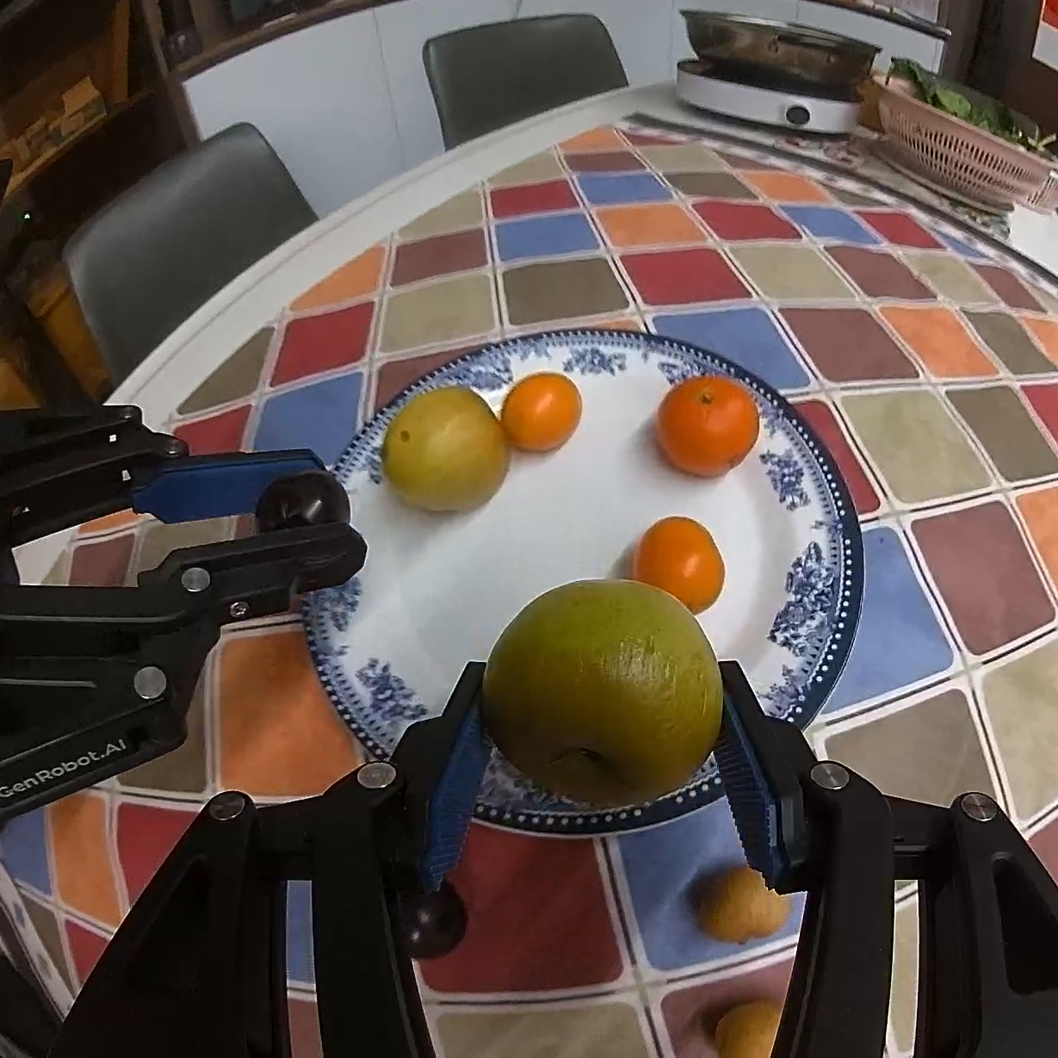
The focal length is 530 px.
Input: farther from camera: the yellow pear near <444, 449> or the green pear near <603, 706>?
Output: the yellow pear
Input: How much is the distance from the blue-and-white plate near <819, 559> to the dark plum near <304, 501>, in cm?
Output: 17.2 cm
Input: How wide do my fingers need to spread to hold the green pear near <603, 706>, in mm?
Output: 47 mm
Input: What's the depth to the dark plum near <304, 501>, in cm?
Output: 12.6 cm
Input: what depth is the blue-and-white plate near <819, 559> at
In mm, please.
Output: 186 mm
